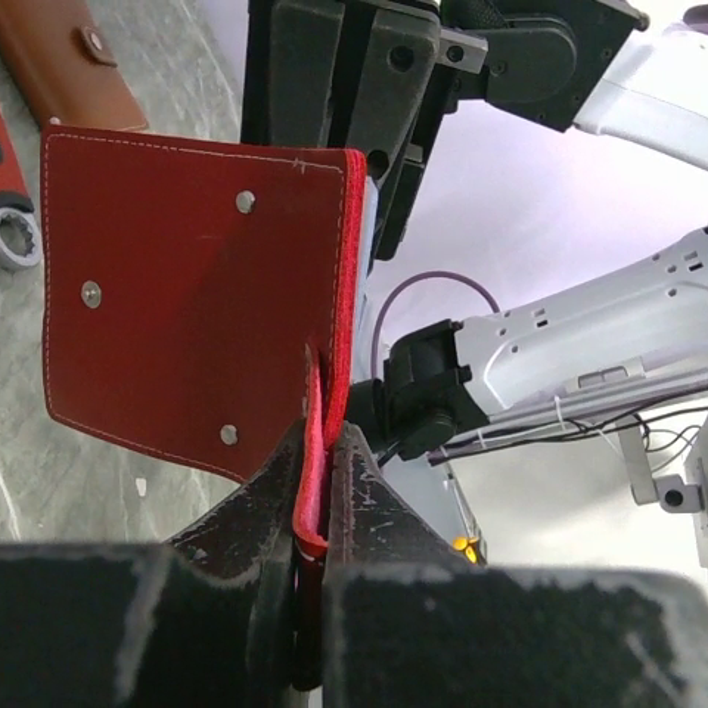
Query: What's the approach-axis offset to the red card holder at pixel [204, 232] from the fingertips (meters)?
Result: 0.031 metres
Query: Measure the sideways offset of the red card holder at pixel [204, 232] from the jaws. Measure in meters.
Result: Left 0.029 metres
